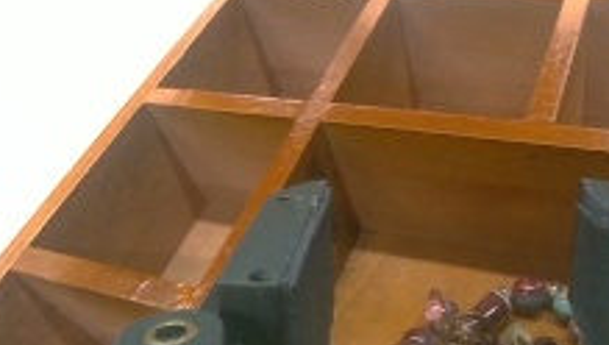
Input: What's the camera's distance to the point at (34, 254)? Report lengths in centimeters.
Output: It's 17.0 centimeters away.
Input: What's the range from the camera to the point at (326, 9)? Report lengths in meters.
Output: The camera is 0.223 meters from the point at (326, 9).
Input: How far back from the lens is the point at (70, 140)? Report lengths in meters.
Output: Around 0.292 meters.
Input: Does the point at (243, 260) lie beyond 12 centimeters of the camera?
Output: Nope.
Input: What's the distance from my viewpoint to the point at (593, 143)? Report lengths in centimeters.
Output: Maybe 13.8 centimeters.
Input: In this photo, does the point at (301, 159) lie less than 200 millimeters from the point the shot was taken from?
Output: Yep.
